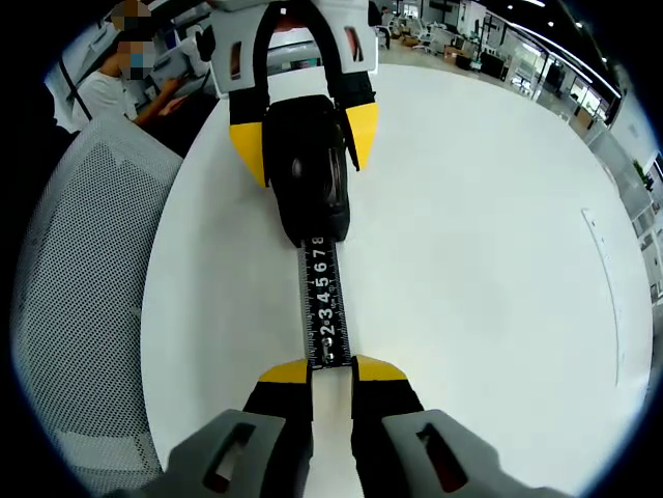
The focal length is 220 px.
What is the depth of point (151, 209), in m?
0.196
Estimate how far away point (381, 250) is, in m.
0.155
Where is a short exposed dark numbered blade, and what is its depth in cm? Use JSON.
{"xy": [325, 327], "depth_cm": 12.2}
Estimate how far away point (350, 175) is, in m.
0.187
